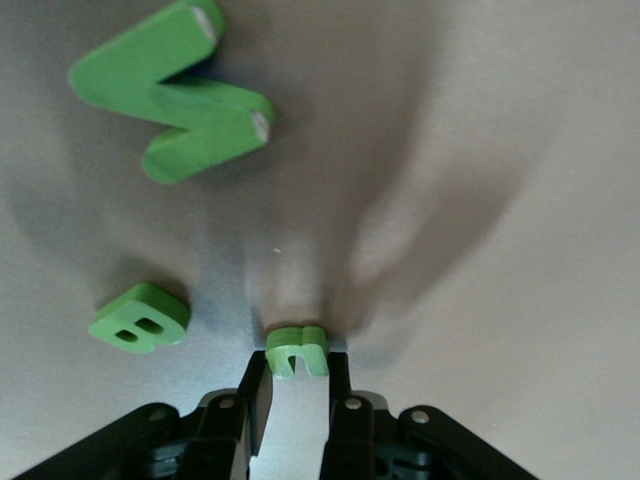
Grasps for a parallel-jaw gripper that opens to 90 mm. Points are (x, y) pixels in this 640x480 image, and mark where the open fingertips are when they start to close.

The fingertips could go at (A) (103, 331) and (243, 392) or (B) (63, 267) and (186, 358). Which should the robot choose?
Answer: B

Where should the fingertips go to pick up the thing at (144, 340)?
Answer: [[83, 282], [198, 346]]

